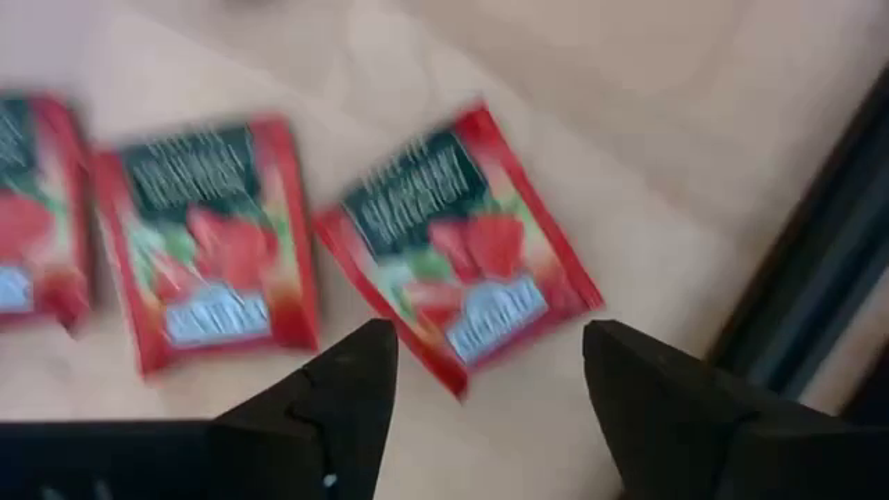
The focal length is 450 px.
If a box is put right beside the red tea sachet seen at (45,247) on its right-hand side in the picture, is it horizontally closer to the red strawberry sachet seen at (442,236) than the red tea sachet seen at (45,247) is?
yes
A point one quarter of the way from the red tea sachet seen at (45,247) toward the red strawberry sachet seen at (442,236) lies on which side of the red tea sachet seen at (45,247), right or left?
right
